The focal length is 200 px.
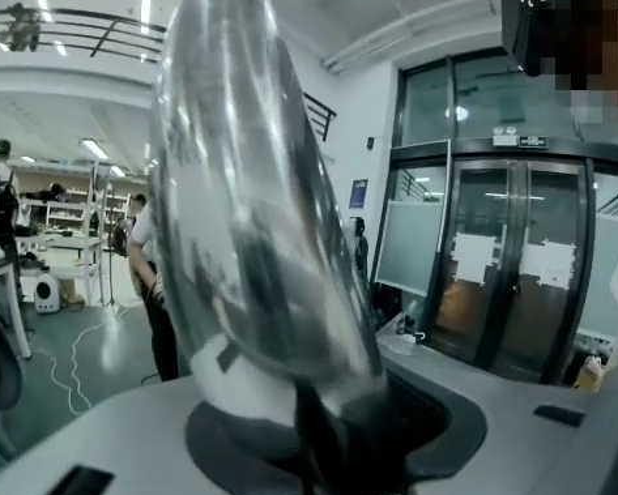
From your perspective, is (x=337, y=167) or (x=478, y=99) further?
(x=337, y=167)

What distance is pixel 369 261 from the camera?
288.5cm

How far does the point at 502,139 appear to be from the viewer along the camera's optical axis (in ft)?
4.93

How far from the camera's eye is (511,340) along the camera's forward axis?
1.38m

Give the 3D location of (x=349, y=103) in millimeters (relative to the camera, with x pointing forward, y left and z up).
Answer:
(3243, -685, 2722)

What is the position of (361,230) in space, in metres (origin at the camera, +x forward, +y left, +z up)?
(2.581, -0.694, 0.233)

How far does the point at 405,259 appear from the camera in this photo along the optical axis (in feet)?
8.60

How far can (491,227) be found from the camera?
66.82 inches

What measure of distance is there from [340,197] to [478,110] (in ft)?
8.22

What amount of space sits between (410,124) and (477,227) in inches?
80.92

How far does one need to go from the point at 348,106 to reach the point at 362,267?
9.908ft

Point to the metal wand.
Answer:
(250, 188)

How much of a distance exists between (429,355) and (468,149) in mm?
2644

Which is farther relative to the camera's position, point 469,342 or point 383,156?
point 383,156

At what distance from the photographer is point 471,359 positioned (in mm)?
1706

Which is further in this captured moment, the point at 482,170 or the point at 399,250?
the point at 399,250

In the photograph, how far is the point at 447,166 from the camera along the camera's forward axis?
2.09 m

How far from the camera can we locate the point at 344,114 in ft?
10.95
